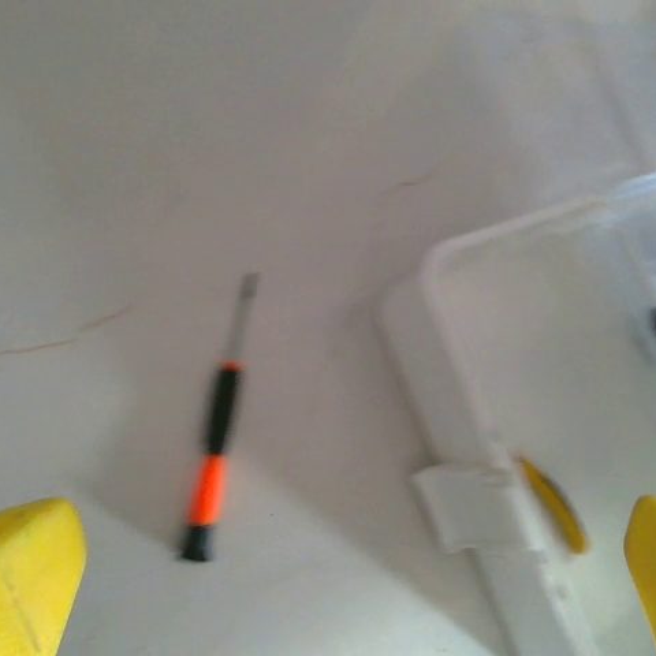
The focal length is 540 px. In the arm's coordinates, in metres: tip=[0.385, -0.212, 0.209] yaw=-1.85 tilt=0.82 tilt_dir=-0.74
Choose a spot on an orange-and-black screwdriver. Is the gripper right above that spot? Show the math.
Orange-and-black screwdriver: at (205, 506)
Where the gripper would land: (186, 494)
Offset right in the image ~ 0.008 m
Offset up in the image ~ -0.005 m
Image right, in the arm's axes = (cos(yaw), sin(yaw)) = (cos(-1.85), sin(-1.85)) = (-0.276, -0.961)
Image up, in the arm's axes = (-sin(yaw), cos(yaw)) = (0.961, -0.276)
Move = offset right * image right + offset up * image up = 0.008 * (-0.276, -0.961) + (-0.005) * (0.961, -0.276) = (-0.007, -0.006) m
New position = tip + move = (0.385, -0.212) + (-0.007, -0.006) = (0.378, -0.218) m
Distance to move = sqrt((-0.007)**2 + (-0.006)**2) = 0.009 m
Lined up (within 0.02 m)? 0.009 < 0.02, so yes
